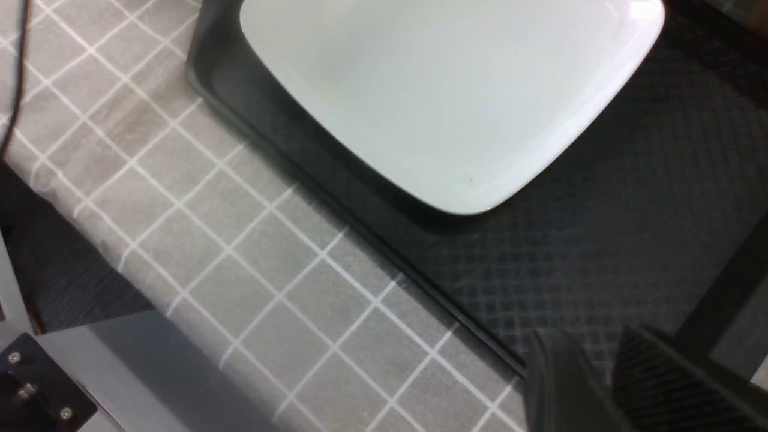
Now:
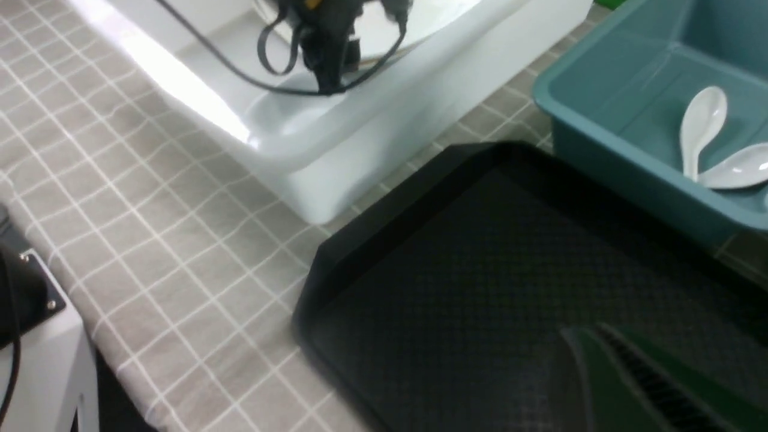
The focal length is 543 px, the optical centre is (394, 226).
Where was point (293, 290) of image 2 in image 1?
[184, 33]
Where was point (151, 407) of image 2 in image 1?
[34, 171]
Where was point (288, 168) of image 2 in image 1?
out of view
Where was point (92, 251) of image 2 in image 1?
out of view
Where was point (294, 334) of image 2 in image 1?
[191, 84]
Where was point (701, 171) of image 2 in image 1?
out of view
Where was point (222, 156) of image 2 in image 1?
out of view
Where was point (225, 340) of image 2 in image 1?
[110, 94]
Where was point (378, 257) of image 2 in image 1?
out of view
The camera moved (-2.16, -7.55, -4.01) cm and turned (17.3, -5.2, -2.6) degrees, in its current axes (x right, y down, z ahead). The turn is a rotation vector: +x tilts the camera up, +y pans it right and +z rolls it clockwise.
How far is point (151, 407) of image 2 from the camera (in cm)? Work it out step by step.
Match in image 1: (34, 171)
Lens distortion: small
Without the rotation = (34, 171) rotated by (-17.3, 5.2, 2.6) degrees = (97, 320)
Parallax in y = 320 - 407 = -87 px
Pixels from centre = 320 - 226 = 94 px
Depth = (focal length * move down - pixels from centre * move ahead) / parallax = (543 * (-7.55) - 94 * (-4.01)) / (-87) = (-4099.65 - (-376.94)) / (-87) = -3722.71 / (-87) = 42.8 cm
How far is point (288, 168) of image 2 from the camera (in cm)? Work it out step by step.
Match in image 1: out of view, so can't triangulate
Depth ≈ 39.2 cm
